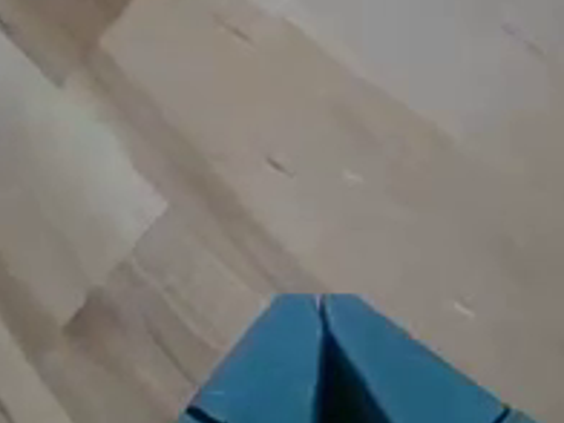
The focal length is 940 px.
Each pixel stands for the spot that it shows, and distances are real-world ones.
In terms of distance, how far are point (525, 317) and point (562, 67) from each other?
0.146ft

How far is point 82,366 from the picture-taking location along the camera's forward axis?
0.184 meters

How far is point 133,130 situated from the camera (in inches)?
7.91

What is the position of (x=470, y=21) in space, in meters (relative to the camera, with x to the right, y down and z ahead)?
(0.035, -0.035, 0.174)

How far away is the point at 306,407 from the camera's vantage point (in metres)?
0.077

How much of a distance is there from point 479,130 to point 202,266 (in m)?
0.057

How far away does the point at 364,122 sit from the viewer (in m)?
0.176

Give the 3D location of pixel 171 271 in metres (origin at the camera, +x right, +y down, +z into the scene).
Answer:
(-0.022, 0.012, 0.183)

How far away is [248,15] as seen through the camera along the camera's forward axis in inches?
7.79

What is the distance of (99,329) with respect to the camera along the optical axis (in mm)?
185

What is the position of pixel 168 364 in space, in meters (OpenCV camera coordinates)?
(-0.022, 0.028, 0.176)

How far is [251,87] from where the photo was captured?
191 millimetres

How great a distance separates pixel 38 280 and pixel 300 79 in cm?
7.0

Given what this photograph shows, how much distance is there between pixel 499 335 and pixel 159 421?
0.208ft

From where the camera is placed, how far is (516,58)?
166 millimetres

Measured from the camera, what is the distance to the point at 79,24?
8.71 inches
